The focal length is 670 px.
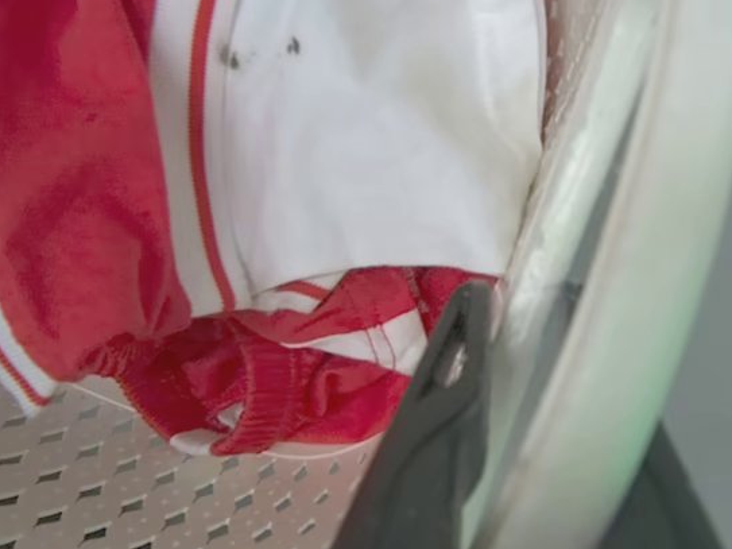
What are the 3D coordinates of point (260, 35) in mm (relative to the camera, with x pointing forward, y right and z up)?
(181, -27, 62)

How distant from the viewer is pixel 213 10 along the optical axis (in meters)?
0.179

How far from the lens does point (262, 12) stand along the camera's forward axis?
0.180m

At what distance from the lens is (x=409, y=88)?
17.8cm

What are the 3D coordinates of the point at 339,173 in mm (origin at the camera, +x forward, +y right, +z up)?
(184, -7, 27)

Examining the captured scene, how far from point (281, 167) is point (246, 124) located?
0.014 metres

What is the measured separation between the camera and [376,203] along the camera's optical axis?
0.182m

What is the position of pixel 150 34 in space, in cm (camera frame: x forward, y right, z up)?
(18.1, -5.4, 6.1)

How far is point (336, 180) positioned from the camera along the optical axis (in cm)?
18.5

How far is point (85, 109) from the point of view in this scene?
0.183 meters

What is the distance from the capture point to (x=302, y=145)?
0.608 feet

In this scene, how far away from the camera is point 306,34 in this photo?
0.180 metres

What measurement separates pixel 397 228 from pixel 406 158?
0.019m

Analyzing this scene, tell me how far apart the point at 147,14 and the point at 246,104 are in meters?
0.031

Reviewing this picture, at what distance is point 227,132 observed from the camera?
188 millimetres
